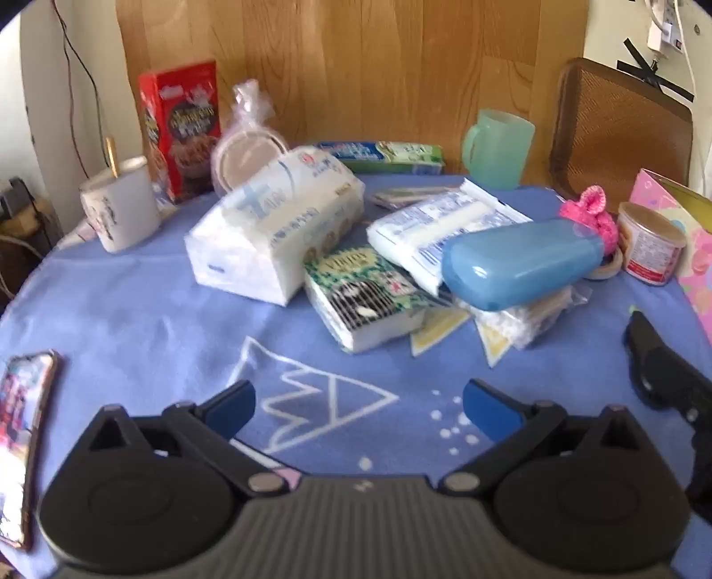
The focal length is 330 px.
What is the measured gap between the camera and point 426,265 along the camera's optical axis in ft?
0.690

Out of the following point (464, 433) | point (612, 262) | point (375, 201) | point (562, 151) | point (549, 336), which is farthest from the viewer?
point (562, 151)

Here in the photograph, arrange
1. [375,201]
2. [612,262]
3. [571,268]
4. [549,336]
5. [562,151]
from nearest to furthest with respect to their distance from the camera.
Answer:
[571,268]
[549,336]
[612,262]
[375,201]
[562,151]

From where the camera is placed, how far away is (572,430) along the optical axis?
72 millimetres

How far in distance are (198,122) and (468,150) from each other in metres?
0.348

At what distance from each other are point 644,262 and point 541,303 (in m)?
0.157

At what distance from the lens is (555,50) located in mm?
327

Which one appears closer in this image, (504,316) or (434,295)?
(504,316)

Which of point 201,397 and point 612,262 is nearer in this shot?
point 201,397

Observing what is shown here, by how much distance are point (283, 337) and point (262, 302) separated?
0.127ft

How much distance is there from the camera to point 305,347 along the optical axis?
209 mm

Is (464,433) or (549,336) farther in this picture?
(549,336)

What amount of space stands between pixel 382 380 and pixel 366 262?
84 mm

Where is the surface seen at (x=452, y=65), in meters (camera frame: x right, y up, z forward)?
(0.128, 0.342, 0.376)

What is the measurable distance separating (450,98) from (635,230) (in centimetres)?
32.5

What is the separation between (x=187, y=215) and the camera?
0.348m

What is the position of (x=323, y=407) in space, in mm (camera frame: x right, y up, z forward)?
(-23, -58, 178)

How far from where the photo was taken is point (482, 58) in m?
0.361

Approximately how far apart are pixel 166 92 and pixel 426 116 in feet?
1.180

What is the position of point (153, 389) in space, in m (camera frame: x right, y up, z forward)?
(-0.142, -0.058, 0.184)

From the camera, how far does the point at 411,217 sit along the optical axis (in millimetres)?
253

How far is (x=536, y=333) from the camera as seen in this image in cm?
18.9

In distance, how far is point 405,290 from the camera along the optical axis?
0.206 meters
